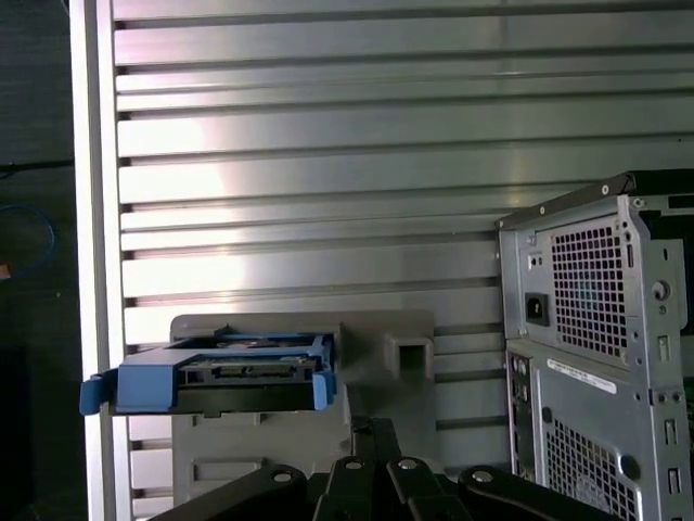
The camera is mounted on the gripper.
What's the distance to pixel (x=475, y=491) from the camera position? roughly 4.0 inches
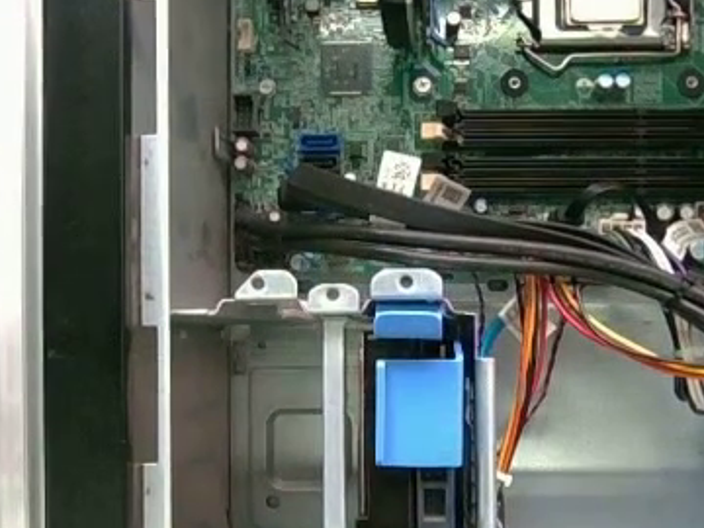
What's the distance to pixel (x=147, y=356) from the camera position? roughly 7.1 inches
